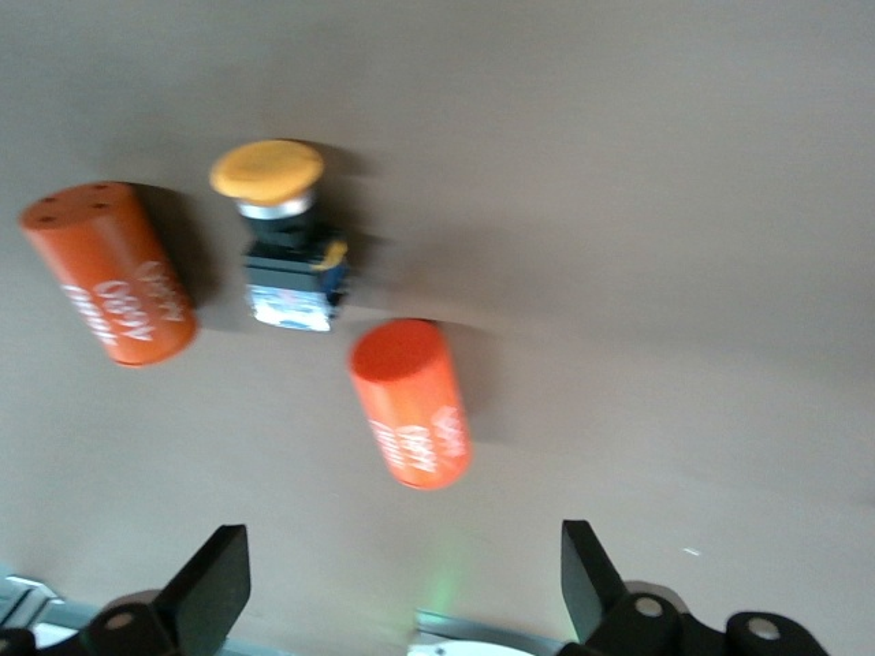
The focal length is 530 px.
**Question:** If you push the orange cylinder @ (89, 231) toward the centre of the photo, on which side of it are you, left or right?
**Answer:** Left.

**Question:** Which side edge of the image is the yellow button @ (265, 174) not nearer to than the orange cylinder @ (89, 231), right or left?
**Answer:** Left.

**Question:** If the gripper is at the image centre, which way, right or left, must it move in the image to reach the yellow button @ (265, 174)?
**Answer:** Left.

